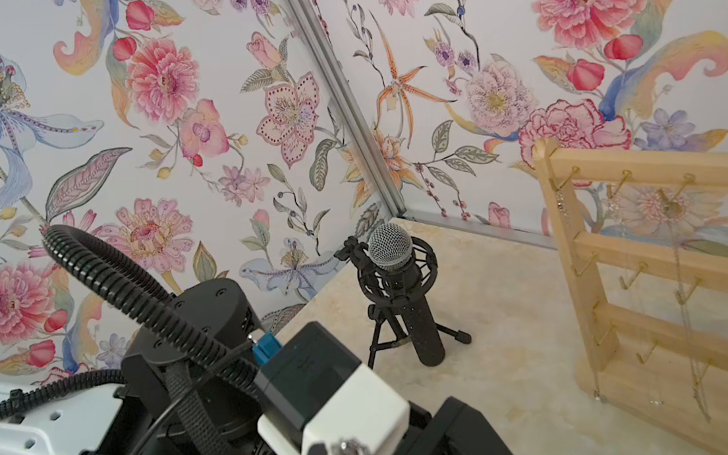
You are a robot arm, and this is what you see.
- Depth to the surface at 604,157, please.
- 367 millimetres
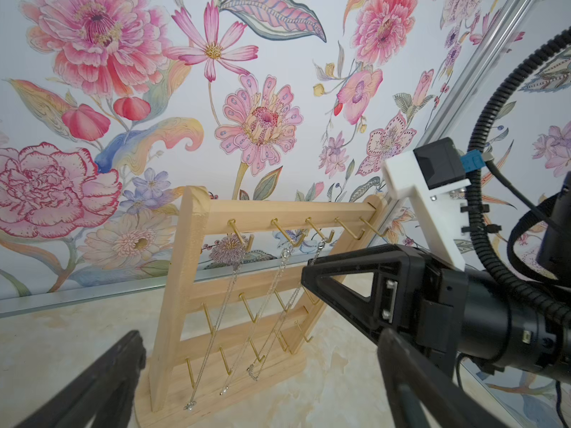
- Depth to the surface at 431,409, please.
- 73 millimetres
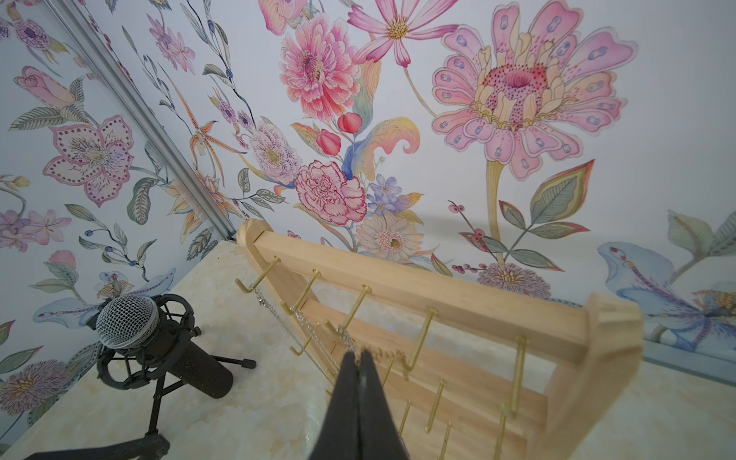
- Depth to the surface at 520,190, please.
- 296 millimetres
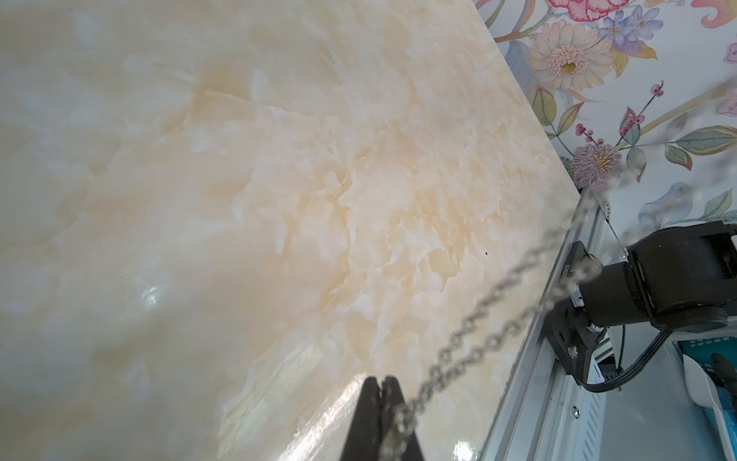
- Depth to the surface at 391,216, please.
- 247 millimetres
